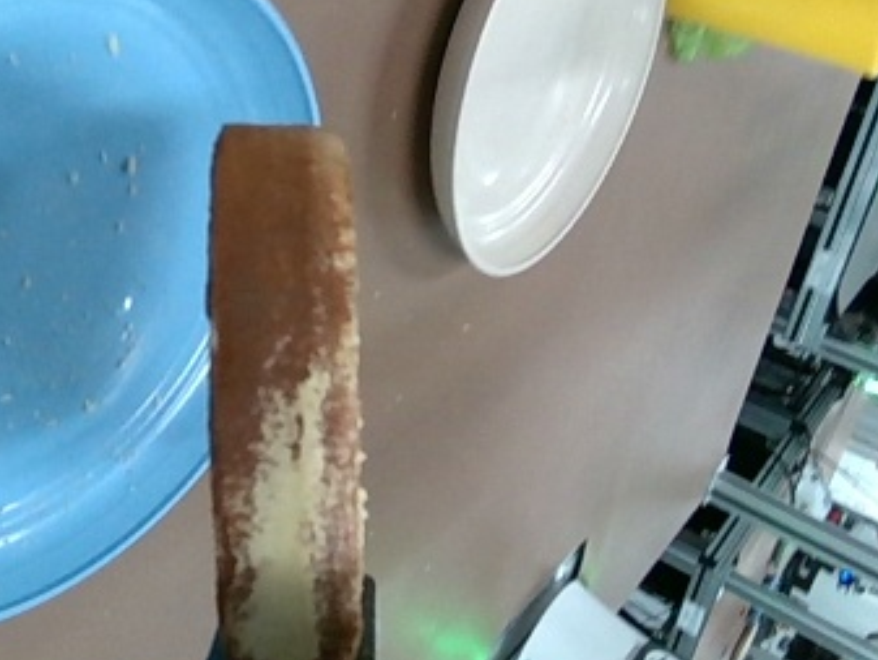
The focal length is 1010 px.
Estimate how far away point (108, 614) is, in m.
0.385
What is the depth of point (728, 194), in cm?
95.4
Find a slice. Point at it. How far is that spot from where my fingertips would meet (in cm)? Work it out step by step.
Where the fingertips would meet: at (299, 633), depth ≈ 16.4 cm
Slice: at (287, 494), depth ≈ 11.9 cm
Forward = object depth - fingertip depth = 11.9 - 16.4 = -4.5 cm
Right of the fingertips ≈ 0.2 cm
Down from the fingertips ≈ -3.4 cm
Distance = √(forward² + right² + down²) = √((-4.5)² + 0.2² + (-3.4)²) = 5.6 cm
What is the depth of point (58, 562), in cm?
31.3
